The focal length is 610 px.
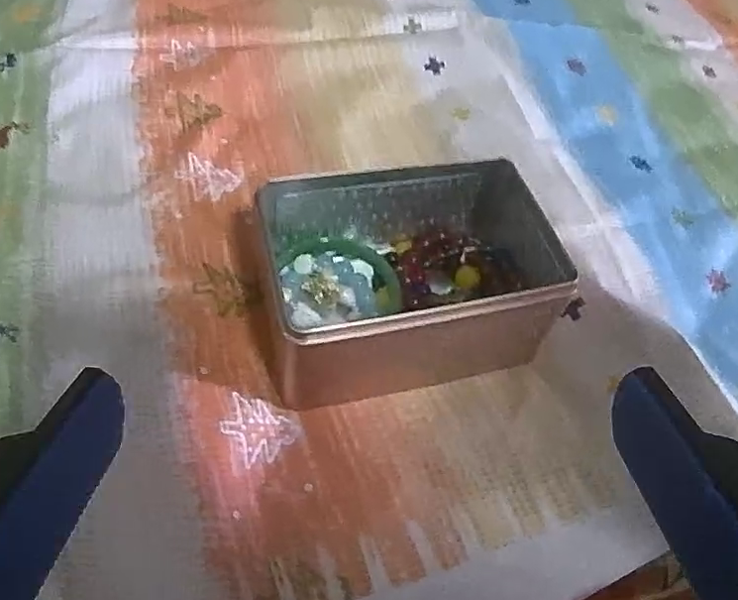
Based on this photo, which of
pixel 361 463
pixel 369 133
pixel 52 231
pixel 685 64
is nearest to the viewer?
pixel 361 463

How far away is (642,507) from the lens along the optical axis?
0.27 metres

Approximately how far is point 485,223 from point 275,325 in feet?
0.49

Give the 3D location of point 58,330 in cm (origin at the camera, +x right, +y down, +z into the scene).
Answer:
(-15.8, 2.0, 28.5)

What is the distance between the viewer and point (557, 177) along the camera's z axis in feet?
1.32

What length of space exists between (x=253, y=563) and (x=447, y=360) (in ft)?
0.43

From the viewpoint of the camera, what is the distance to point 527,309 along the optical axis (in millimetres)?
275

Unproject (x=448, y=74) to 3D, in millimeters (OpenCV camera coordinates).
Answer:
(63, -174, 450)

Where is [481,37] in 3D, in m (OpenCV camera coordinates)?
(0.098, -0.223, 0.483)

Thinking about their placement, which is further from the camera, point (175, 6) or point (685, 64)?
point (685, 64)

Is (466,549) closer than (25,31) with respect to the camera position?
Yes

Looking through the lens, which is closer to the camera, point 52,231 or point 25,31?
point 52,231

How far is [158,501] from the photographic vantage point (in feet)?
0.81

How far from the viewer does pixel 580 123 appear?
44.8 centimetres

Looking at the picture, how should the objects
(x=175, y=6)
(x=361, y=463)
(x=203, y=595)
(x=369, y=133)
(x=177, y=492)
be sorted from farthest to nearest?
1. (x=175, y=6)
2. (x=369, y=133)
3. (x=361, y=463)
4. (x=177, y=492)
5. (x=203, y=595)

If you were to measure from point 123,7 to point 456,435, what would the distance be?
42.6 cm

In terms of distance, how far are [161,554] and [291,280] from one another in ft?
0.53

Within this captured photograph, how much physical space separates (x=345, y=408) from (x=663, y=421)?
0.21 metres

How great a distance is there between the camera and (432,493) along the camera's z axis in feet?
0.89

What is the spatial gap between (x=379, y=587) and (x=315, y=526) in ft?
0.13

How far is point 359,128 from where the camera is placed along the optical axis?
1.343 feet

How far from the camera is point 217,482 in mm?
258

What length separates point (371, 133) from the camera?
1.340 ft
